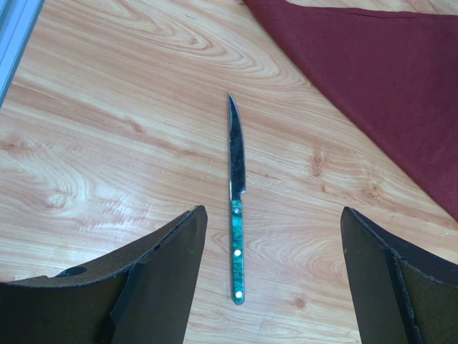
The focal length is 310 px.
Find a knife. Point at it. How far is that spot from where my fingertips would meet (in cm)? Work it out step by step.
Where the fingertips would meet: pixel (273, 214), depth: about 14.9 cm
Knife: pixel (235, 193), depth: about 34.8 cm
Ahead = object depth - fingertip depth = 34.8 - 14.9 = 19.9 cm
Right of the fingertips: about -4.3 cm
Down from the fingertips: about 0.2 cm
Total distance = sqrt(ahead^2 + right^2 + down^2) = sqrt(19.9^2 + (-4.3)^2 + 0.2^2) = 20.4 cm
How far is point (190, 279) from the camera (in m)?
0.122
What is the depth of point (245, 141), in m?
0.359
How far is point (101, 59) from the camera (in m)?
0.311
